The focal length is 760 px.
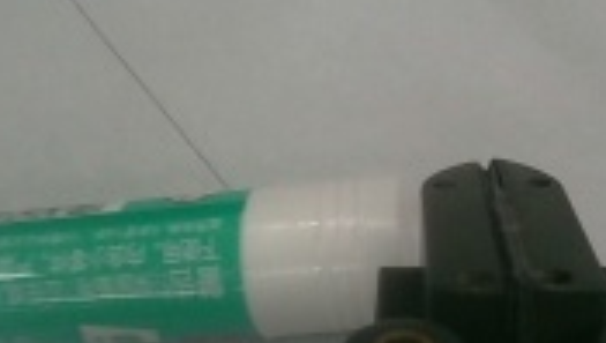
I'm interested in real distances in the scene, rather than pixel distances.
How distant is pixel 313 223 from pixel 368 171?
32mm

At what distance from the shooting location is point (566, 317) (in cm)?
7.2

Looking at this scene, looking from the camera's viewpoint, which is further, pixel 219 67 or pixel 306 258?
pixel 219 67

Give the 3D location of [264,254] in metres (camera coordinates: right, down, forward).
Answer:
(-0.006, 0.013, 0.122)

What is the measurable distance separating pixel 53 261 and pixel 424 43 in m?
0.08

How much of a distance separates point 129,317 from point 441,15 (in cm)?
8.7

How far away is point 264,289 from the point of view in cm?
12.2

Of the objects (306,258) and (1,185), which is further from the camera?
(1,185)

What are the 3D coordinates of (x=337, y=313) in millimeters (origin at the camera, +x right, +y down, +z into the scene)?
(6, 23, 124)

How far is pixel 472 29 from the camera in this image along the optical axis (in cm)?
15.7

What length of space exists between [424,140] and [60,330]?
0.244 feet

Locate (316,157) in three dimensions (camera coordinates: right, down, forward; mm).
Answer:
(3, -3, 154)

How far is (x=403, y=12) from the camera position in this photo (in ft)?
0.53

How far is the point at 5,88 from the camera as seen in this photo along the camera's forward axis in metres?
0.17

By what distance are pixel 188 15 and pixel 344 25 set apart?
3.5 cm

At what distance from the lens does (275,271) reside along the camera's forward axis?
0.398 feet

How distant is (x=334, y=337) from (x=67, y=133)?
0.07 meters

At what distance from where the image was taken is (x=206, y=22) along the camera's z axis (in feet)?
0.56

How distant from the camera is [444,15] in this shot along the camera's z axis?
0.525 feet

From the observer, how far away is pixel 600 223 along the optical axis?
13.7 cm
